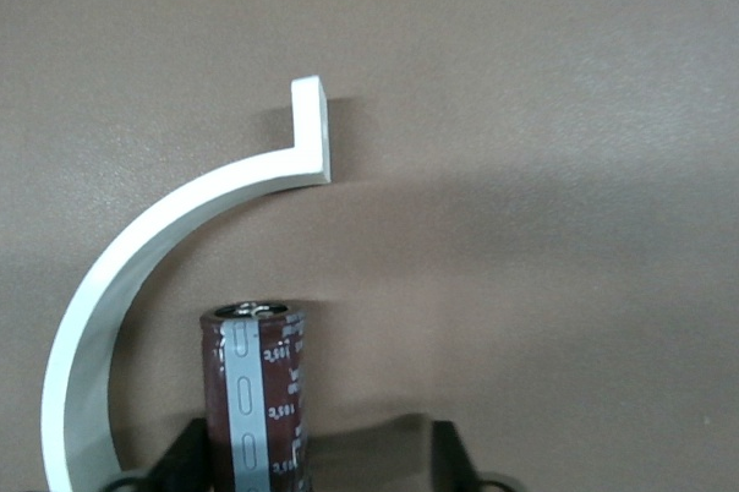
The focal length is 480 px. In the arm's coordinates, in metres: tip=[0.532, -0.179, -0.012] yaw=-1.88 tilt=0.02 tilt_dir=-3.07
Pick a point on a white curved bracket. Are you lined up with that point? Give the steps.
White curved bracket: at (80, 457)
Going straight down, the gripper lands at: (321, 455)
Error right in the image: about -0.071 m
Error up in the image: about 0.012 m
Image right, in the arm's axes = (cos(yaw), sin(yaw)) = (cos(-1.88), sin(-1.88)) = (-0.304, -0.953)
Image up, in the arm's axes = (-sin(yaw), cos(yaw)) = (0.953, -0.304)
Move = error right * image right + error up * image up = -0.071 * (-0.304, -0.953) + 0.012 * (0.953, -0.304) = (0.033, 0.064) m
New position = tip + move = (0.532, -0.179) + (0.033, 0.064) = (0.565, -0.115) m
Length of the move = sqrt(0.033^2 + 0.064^2) = 0.072 m
Lined up (within 0.02 m)? 0.072 >= 0.02, so no
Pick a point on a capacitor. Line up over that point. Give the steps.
Capacitor: at (253, 338)
Going straight down, the gripper lands at: (321, 455)
Error right in the image: about -0.015 m
Error up in the image: about 0.050 m
Image right, in the arm's axes = (cos(yaw), sin(yaw)) = (cos(-1.88), sin(-1.88)) = (-0.304, -0.953)
Image up, in the arm's axes = (-sin(yaw), cos(yaw)) = (0.953, -0.304)
Move = error right * image right + error up * image up = -0.015 * (-0.304, -0.953) + 0.050 * (0.953, -0.304) = (0.052, -0.001) m
New position = tip + move = (0.532, -0.179) + (0.052, -0.001) = (0.584, -0.180) m
Length of the move = sqrt(0.052^2 + (-0.001)^2) = 0.052 m
Lined up before moving (within 0.02 m)? 0.052 >= 0.02, so no
